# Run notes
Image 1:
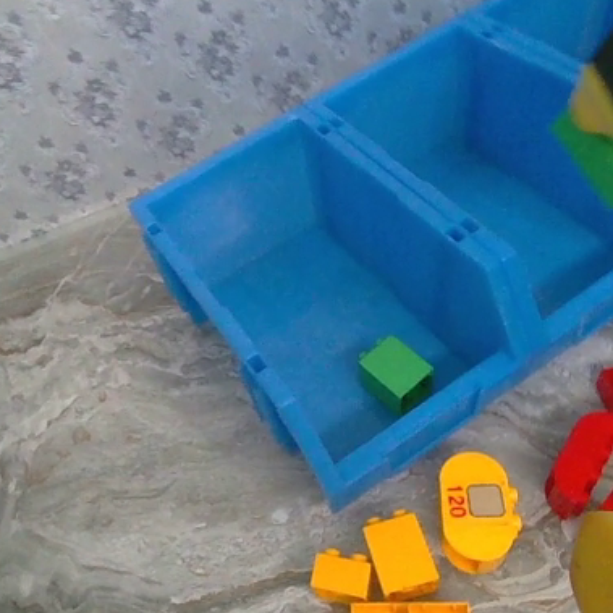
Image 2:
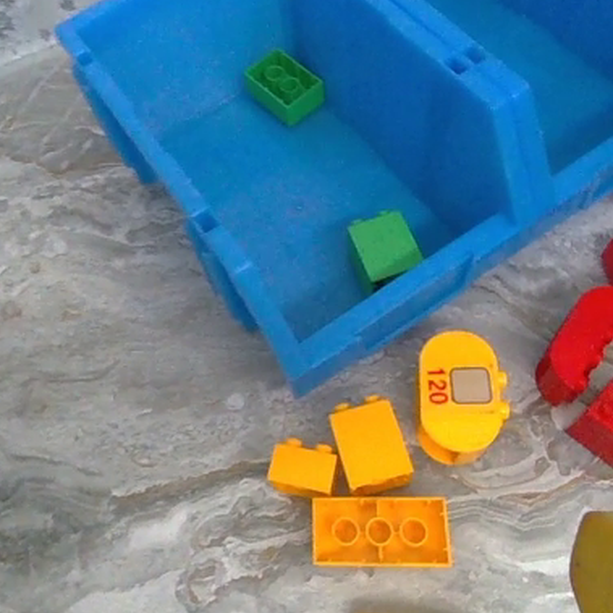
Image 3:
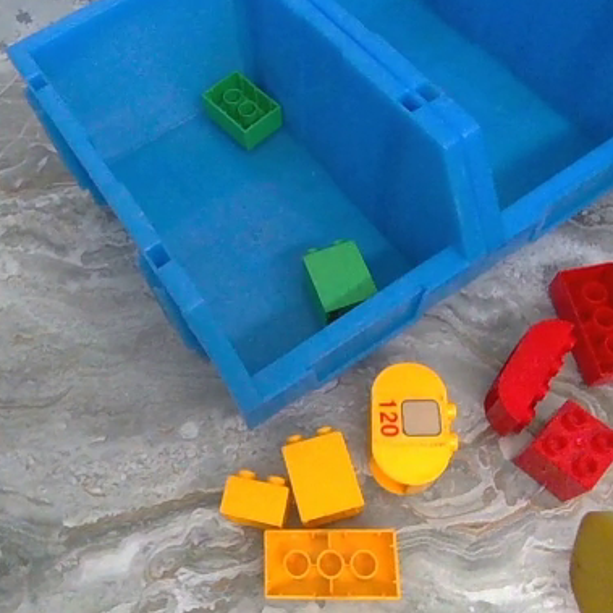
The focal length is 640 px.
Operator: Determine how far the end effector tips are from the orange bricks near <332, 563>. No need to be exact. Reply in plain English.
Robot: 24cm.
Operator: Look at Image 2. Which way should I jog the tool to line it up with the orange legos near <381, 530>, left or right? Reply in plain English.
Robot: Pretty sure it's right.
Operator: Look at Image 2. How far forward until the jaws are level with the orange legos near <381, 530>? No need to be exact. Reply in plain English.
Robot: 17cm more.
